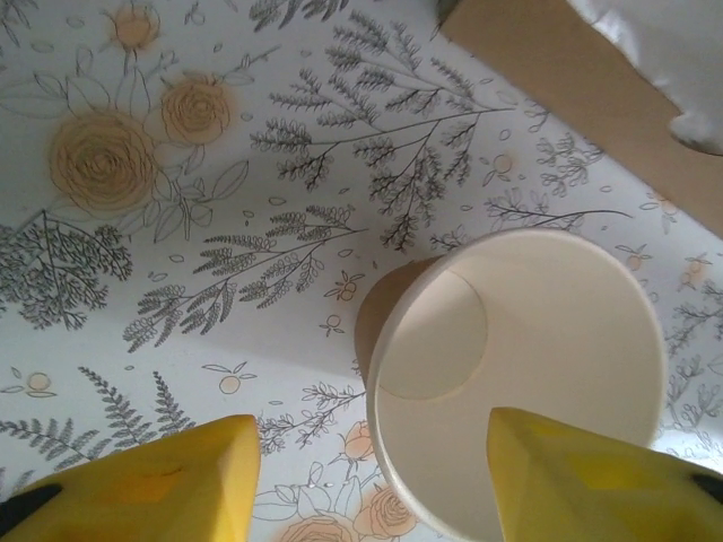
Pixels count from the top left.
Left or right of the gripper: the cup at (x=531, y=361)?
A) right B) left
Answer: A) right
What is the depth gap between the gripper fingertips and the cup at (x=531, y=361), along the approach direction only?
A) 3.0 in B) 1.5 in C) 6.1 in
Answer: A) 3.0 in
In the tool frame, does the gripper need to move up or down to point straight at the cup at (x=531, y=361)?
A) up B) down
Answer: B) down
